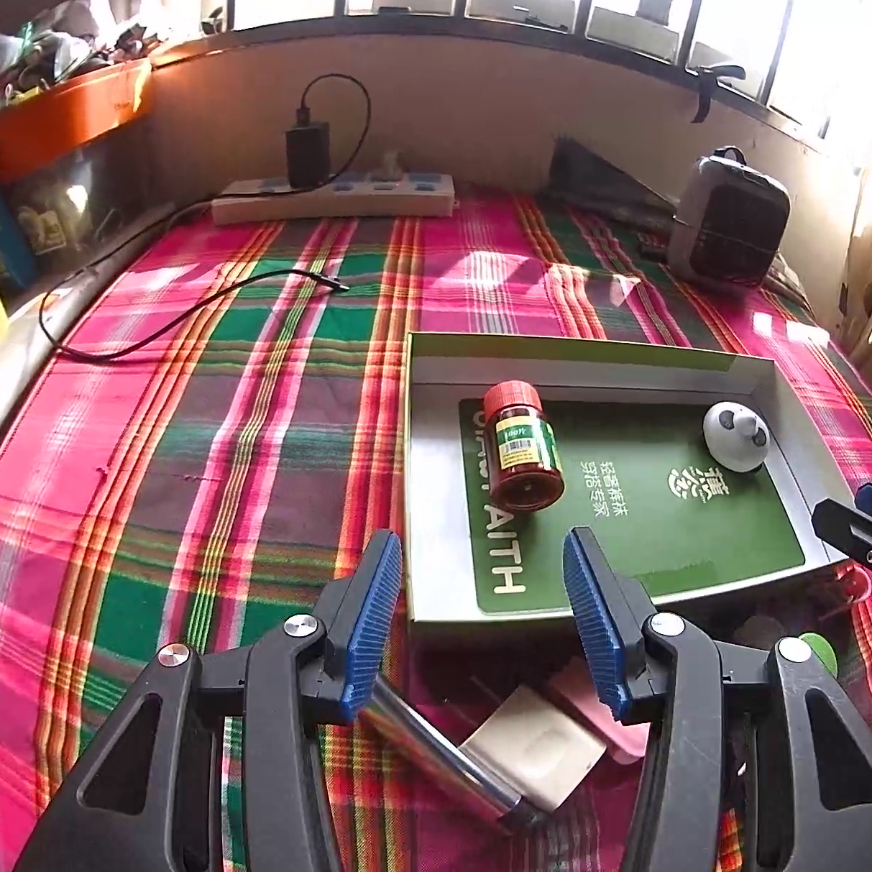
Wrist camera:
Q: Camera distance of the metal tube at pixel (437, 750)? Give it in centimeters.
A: 11.2 centimeters
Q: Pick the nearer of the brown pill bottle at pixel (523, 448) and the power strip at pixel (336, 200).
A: the brown pill bottle
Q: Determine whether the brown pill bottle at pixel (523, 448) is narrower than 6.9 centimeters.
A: yes
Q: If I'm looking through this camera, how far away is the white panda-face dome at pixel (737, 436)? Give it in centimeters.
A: 22.4 centimeters
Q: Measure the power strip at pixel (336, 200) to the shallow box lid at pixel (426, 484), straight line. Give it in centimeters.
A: 32.9 centimeters
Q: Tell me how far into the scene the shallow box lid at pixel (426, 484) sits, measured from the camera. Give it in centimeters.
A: 20.0 centimeters
